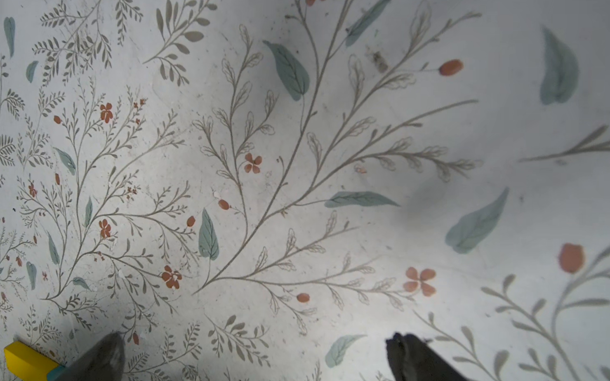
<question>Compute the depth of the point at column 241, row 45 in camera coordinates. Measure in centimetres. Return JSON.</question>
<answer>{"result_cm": 15.1}</answer>
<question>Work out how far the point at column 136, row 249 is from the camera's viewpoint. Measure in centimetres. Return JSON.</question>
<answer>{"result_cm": 20.3}</answer>
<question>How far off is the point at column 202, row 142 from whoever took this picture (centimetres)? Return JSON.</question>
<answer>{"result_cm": 16.9}</answer>
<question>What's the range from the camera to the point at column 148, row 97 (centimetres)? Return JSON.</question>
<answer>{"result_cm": 17.5}</answer>
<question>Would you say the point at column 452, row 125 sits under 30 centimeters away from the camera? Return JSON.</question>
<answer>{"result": true}</answer>
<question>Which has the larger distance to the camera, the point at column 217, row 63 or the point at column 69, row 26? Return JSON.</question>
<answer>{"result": "point at column 69, row 26"}</answer>
